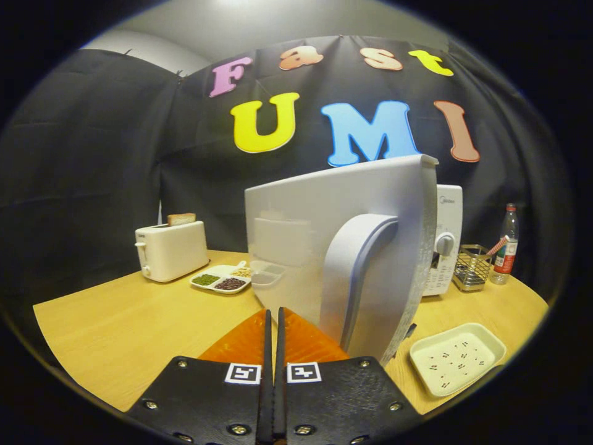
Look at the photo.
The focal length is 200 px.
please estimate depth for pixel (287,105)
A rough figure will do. Roughly 28 inches from the viewpoint.
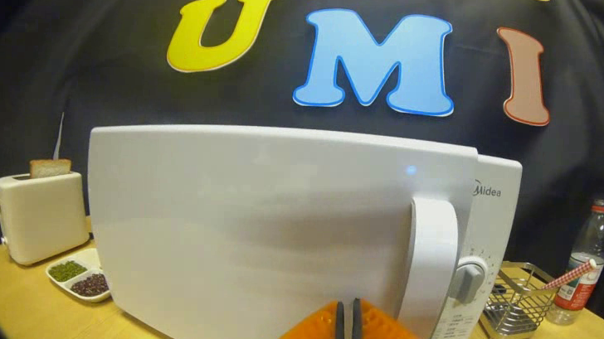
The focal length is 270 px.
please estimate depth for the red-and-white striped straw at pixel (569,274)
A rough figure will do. Roughly 6 inches from the viewpoint.
